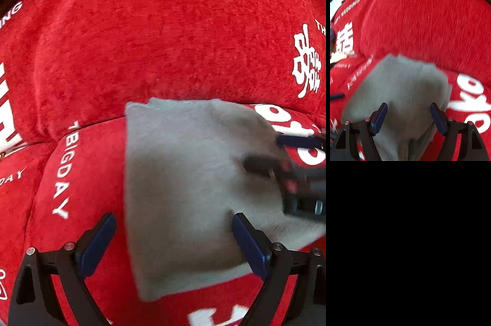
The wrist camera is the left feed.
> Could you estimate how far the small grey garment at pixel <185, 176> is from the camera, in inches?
7.0
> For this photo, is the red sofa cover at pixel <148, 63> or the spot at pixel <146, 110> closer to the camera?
red sofa cover at pixel <148, 63>
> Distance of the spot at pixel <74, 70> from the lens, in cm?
19.3
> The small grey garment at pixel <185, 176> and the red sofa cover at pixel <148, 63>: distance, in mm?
186
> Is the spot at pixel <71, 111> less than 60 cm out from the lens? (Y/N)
Y
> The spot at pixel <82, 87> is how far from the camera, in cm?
22.3
